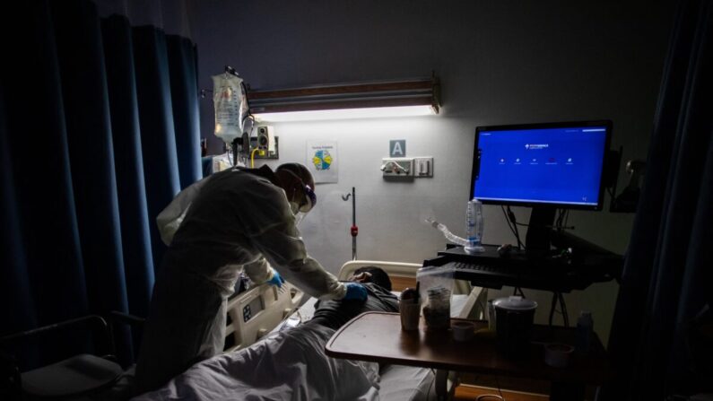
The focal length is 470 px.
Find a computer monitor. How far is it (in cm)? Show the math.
Position in the image: (541, 169)
Opposite edges: (473, 177), (604, 162)
Apparent size = √((604 - 473)² + (177 - 162)²) = 132 px
True size ≈ 51.0 cm
Distance from the camera = focal length · true size / apparent size = 470 · 51.0 / 132 = 181.6 cm
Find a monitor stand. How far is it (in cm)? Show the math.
Position in the image: (540, 231)
Opposite edges: (534, 258), (544, 206)
Apparent size = √((544 - 534)² + (258 - 206)²) = 53 px
True size ≈ 20.4 cm
Distance from the camera = focal length · true size / apparent size = 470 · 20.4 / 53 = 180.9 cm
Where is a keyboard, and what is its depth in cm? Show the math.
Position in the image: (509, 275)
Opposite edges: (441, 266), (578, 284)
Apparent size = √((578 - 441)² + (284 - 266)²) = 138 px
True size ≈ 45.7 cm
Distance from the camera = focal length · true size / apparent size = 470 · 45.7 / 138 = 155.6 cm
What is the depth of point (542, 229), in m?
1.788
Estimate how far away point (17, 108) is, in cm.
182.2
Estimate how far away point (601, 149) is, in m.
1.680
